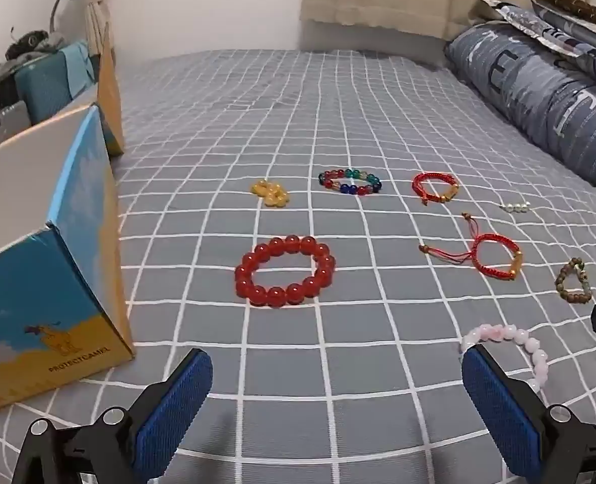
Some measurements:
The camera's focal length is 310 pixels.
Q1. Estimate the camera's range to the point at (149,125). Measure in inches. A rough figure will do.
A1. about 23 inches

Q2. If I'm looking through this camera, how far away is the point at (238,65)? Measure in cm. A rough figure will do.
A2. about 93 centimeters

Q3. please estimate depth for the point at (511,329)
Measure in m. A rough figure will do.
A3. about 0.18 meters

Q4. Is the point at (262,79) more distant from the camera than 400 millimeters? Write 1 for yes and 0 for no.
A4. 1

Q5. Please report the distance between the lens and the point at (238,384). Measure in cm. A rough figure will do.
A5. about 17 centimeters

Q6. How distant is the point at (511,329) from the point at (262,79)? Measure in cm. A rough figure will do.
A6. about 92 centimeters

